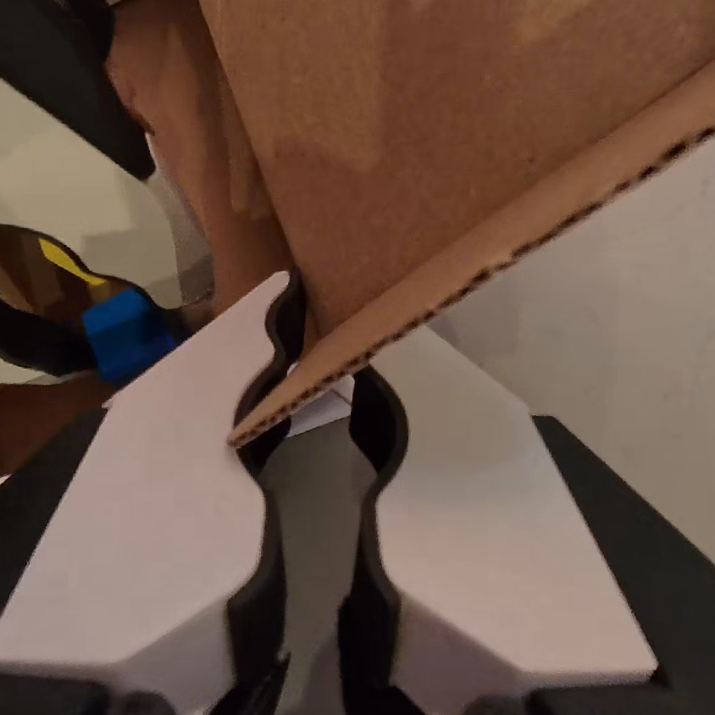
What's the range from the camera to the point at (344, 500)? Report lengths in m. ~0.174 m
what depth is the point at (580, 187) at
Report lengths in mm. ~78 mm
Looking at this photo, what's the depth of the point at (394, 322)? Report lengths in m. ~0.081 m
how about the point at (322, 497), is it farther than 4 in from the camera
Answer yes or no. yes
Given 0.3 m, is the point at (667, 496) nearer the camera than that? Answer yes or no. yes
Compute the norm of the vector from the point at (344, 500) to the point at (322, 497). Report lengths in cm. ~0.6 cm
